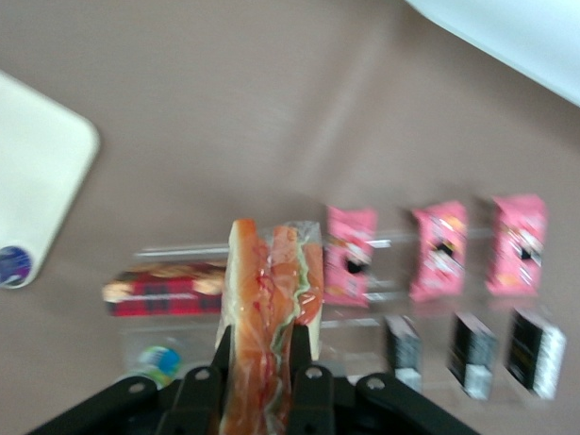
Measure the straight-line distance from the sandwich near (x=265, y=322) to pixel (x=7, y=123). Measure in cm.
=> I'd say 54.5 cm.
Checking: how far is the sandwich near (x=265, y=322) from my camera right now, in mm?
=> 149 mm, roughly.
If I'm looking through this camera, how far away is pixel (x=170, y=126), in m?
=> Looks like 0.499 m.
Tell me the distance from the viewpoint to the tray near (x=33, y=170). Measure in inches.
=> 19.9 in.
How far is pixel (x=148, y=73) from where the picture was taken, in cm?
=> It's about 49.2 cm away.
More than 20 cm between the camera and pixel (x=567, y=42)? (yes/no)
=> yes
